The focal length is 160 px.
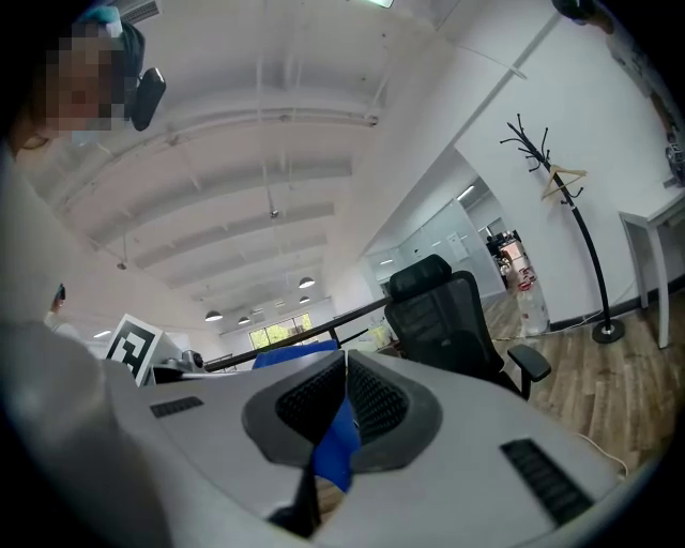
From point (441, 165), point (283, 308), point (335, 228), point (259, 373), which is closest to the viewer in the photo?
point (259, 373)

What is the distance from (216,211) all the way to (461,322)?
4049 millimetres

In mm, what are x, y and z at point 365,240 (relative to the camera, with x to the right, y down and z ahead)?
(387, -686, 3433)

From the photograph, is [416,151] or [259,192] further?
[259,192]

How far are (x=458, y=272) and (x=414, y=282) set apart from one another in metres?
0.244

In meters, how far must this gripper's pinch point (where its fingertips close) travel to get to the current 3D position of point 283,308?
6.879

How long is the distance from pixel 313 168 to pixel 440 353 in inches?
131.13

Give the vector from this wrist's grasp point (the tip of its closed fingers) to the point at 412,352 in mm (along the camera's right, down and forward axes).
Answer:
(361, 386, 690)

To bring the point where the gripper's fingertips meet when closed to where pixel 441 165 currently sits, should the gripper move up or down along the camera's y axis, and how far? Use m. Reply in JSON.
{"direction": "up", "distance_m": 1.359}

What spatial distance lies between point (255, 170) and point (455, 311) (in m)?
3.270

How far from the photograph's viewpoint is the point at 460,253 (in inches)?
133.24

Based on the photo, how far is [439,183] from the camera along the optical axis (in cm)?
315.3

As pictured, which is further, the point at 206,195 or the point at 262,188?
the point at 262,188

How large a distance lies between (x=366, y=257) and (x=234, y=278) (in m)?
4.248

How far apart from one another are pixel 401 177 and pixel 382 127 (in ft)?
2.838

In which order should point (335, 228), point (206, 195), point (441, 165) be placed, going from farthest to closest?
point (335, 228) > point (206, 195) > point (441, 165)

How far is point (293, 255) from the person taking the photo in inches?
203.37

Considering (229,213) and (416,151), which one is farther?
(229,213)

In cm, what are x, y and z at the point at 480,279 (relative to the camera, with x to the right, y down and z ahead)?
(301.7, 17.6, 309.7)

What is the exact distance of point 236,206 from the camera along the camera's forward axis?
279.2 cm

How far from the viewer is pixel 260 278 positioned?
539.9 cm

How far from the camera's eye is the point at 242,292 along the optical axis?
17.686 feet

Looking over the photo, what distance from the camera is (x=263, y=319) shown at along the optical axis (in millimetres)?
6099

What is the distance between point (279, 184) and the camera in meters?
2.689

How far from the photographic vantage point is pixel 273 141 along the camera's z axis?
6.455 ft

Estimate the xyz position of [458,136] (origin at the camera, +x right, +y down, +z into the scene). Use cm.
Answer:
(112.8, -138.1, 116.2)

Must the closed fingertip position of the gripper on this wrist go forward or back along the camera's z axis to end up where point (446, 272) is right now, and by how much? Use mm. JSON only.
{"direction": "forward", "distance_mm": 658}
